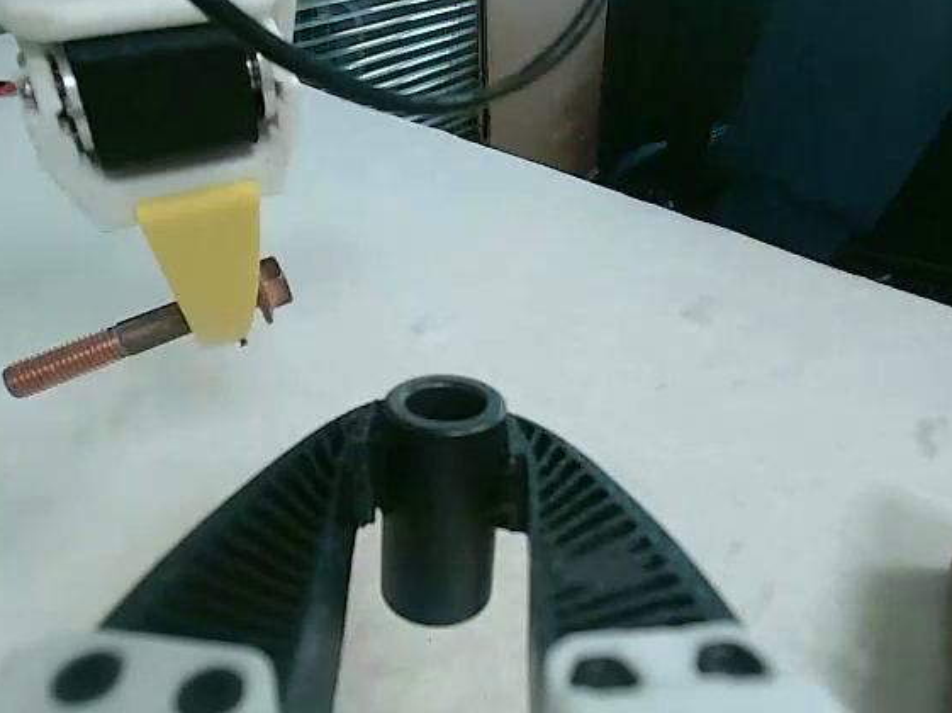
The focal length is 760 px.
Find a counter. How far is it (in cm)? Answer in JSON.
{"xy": [705, 323], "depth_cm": 37.6}
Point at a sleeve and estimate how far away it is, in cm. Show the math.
Pixel: (443, 491)
Edges: (427, 625), (452, 375)
Size in pixels = √((452 − 427)² + (625 − 375)²) = 251 px
Real size ≈ 4.3 cm
Distance = focal length × real size ÷ size in pixels = 760 × 4.3 ÷ 251 = 13.0 cm
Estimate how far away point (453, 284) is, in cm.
39.1
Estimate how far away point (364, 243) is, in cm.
41.9
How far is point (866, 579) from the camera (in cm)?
25.8
